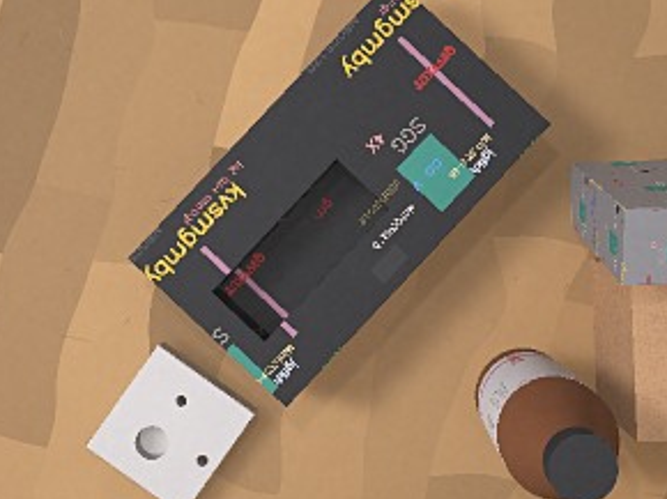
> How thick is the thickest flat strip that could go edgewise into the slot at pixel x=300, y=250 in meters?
around 0.040m
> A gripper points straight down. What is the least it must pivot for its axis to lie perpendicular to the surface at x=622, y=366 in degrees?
around 90°
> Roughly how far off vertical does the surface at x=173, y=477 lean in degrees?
around 90°
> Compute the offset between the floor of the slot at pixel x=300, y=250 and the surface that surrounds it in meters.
around 0.026m
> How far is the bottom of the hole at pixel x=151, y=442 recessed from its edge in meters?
around 0.011m
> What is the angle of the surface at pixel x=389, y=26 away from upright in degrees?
around 90°
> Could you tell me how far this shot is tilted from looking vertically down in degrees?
around 3°
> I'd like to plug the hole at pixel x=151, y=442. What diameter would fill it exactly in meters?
around 0.020m
